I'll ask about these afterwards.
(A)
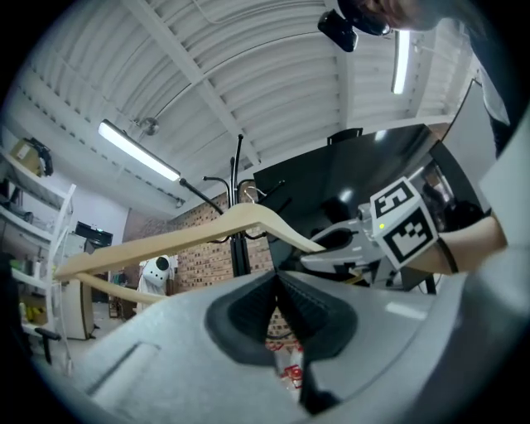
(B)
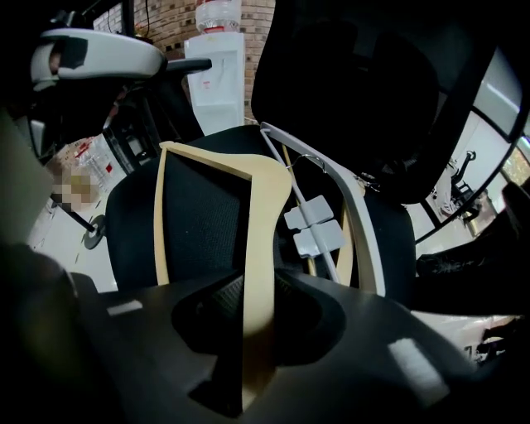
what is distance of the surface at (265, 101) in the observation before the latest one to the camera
115.6 cm.
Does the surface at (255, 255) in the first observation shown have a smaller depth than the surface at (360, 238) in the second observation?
No.
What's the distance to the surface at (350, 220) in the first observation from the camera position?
19.4 cm.
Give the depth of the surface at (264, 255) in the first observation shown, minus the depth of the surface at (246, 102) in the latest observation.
40.5 cm.
